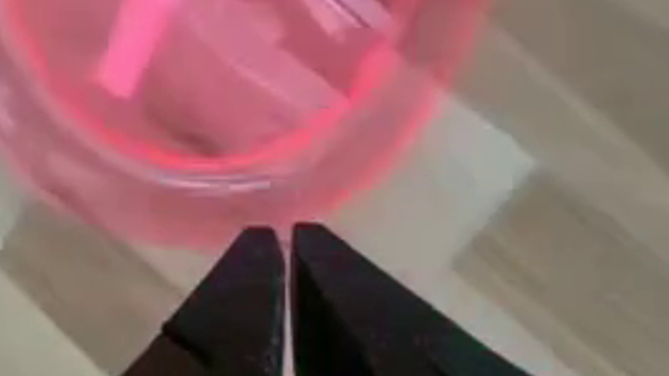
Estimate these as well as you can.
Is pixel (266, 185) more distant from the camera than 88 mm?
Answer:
yes
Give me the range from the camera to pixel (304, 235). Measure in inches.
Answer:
4.0 in
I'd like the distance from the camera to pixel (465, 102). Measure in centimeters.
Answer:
19.3 cm
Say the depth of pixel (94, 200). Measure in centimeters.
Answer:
23.4 cm
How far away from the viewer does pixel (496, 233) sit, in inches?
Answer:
7.8 in
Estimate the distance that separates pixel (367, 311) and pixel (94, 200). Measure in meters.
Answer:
0.171 m
